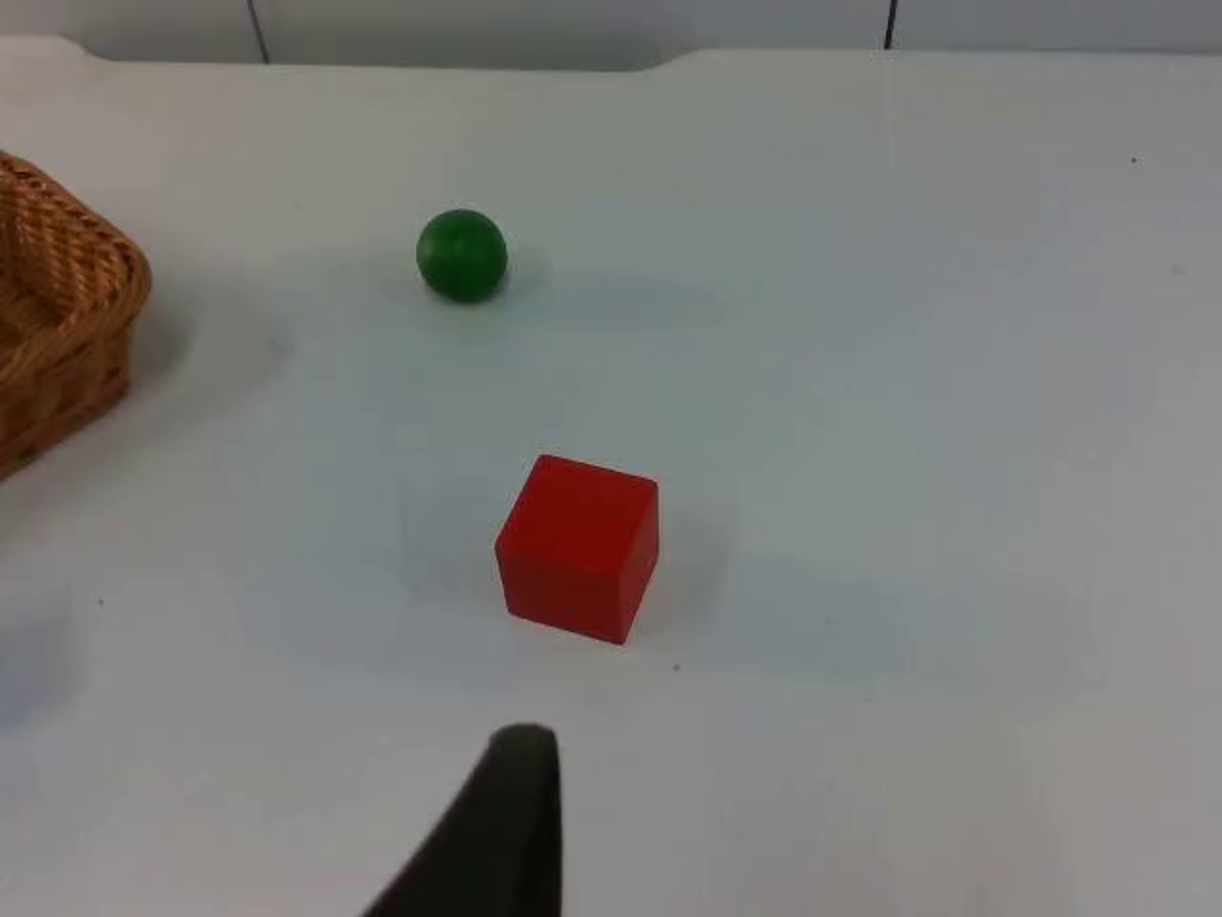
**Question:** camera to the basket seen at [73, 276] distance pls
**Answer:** 55.5 centimetres from the camera.

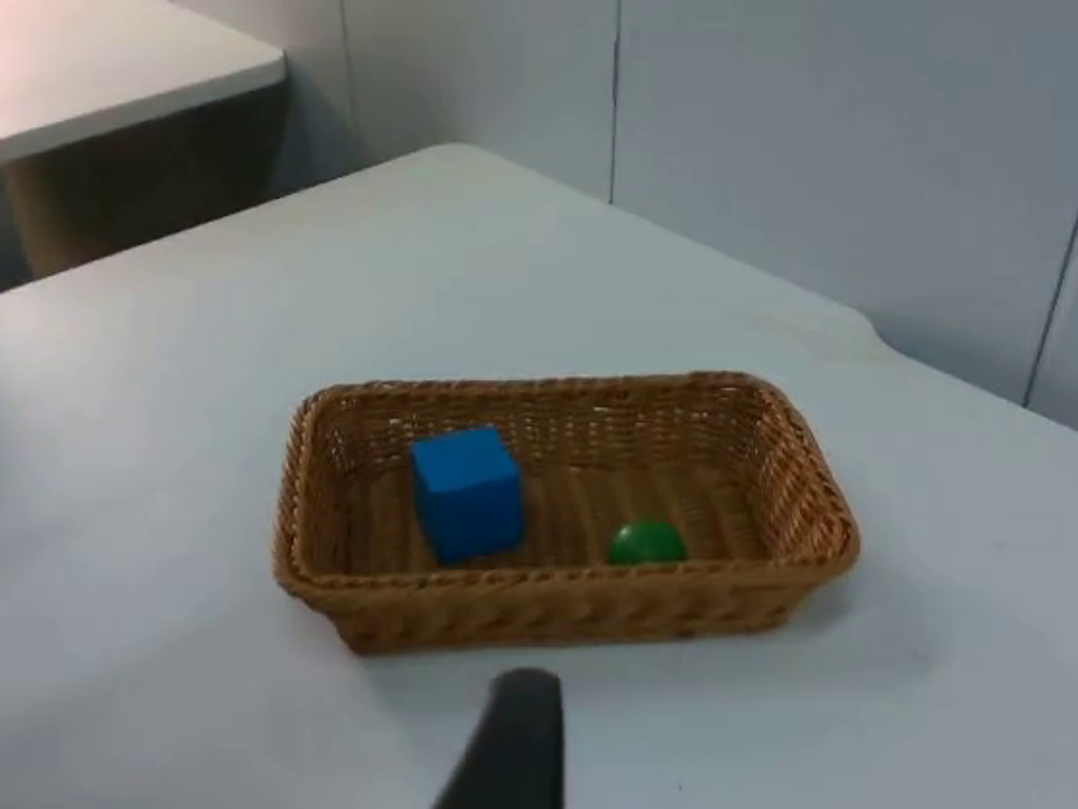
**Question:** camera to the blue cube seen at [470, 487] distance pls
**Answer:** 62.7 centimetres from the camera.

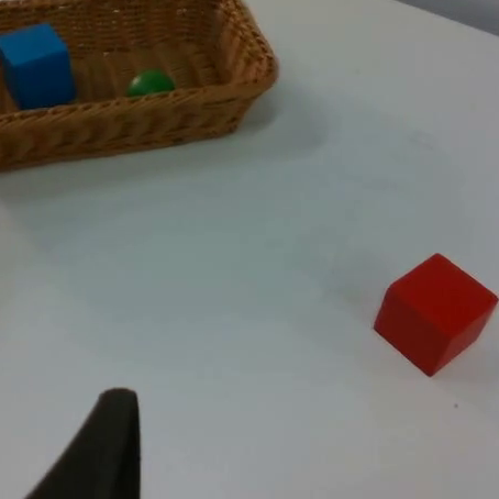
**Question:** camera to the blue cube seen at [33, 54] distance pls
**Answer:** 56.7 centimetres from the camera.

